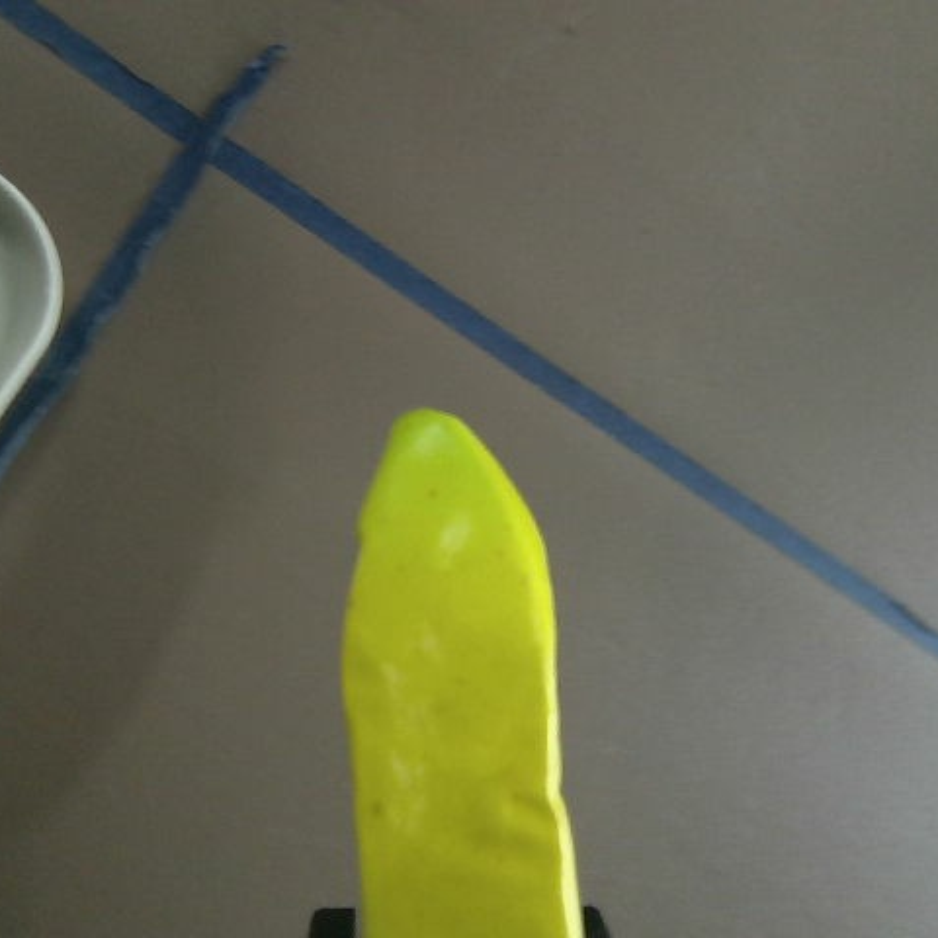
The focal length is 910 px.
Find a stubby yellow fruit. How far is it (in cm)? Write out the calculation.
Pixel: (452, 682)
Opposite edges: (344, 684), (554, 670)
Apparent size = √((554 − 344)² + (684 − 670)²) = 210 px
Real size ≈ 3.8 cm
Depth = focal length × real size ÷ apparent size = 910 × 3.8 ÷ 210 = 16.5 cm
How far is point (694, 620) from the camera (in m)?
0.321
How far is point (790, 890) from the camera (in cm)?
32.7
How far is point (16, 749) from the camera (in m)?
0.249
